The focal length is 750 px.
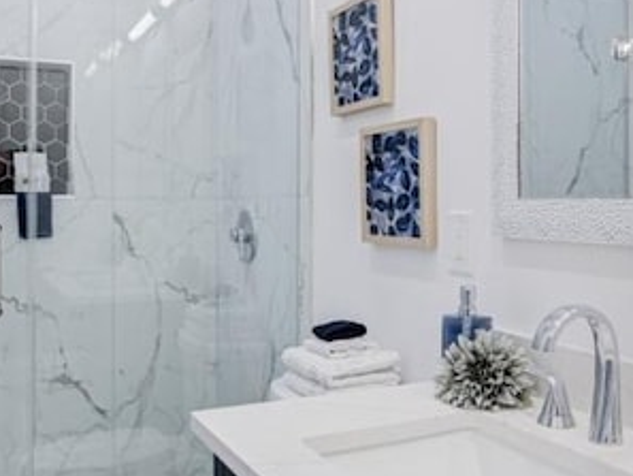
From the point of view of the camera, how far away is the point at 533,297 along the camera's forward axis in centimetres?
128

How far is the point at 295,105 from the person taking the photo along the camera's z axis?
224cm

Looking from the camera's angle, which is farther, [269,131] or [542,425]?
[269,131]

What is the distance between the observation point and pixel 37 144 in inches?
93.9

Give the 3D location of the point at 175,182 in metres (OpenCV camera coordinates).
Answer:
(-0.47, -0.19, 2.53)

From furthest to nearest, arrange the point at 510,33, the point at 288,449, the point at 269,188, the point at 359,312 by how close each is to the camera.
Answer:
the point at 269,188, the point at 359,312, the point at 510,33, the point at 288,449

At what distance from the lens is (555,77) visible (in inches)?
48.3

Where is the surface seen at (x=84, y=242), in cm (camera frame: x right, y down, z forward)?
(-73, 1, 242)

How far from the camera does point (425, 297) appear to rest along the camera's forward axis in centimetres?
159

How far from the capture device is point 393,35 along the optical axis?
1671 millimetres

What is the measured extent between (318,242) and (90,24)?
3.49ft

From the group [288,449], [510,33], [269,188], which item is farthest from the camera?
[269,188]

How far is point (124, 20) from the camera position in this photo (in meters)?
2.48

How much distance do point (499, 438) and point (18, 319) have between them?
67.2 inches

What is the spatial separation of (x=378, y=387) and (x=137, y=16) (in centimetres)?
161

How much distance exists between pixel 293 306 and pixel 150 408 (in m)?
0.64

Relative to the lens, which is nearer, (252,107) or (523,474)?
(523,474)

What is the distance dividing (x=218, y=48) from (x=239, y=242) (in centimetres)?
66

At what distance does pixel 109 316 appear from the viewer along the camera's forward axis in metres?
2.45

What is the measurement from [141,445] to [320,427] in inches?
59.5

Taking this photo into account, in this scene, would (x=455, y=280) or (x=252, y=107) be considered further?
(x=252, y=107)

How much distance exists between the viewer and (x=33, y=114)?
2.37 metres

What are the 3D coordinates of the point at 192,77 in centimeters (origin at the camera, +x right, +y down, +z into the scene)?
(-41, -54, 252)
